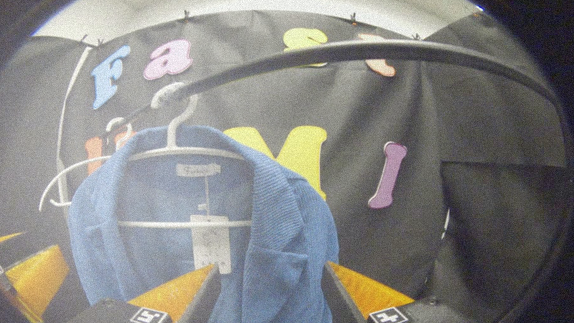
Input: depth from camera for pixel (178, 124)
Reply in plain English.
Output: About 20.7 cm.
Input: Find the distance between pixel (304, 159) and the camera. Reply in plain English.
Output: It's about 65.6 cm away.
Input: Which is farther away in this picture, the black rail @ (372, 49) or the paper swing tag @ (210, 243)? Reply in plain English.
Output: The paper swing tag is further.
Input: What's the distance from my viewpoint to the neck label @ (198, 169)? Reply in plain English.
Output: It's about 21.9 cm away.
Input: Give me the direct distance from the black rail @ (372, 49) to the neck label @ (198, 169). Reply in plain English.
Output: They're about 21.6 cm apart.
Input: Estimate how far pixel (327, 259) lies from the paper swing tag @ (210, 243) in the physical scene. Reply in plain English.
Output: roughly 15.8 cm
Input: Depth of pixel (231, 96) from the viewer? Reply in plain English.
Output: 64.9 cm from the camera.
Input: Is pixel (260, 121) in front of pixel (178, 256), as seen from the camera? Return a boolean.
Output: false
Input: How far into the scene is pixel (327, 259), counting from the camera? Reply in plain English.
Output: Its depth is about 24.1 cm.
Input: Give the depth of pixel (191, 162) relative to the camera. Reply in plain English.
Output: Maybe 21.7 cm.
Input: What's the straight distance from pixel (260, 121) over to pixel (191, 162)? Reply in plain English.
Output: Straight line: 46.1 cm.
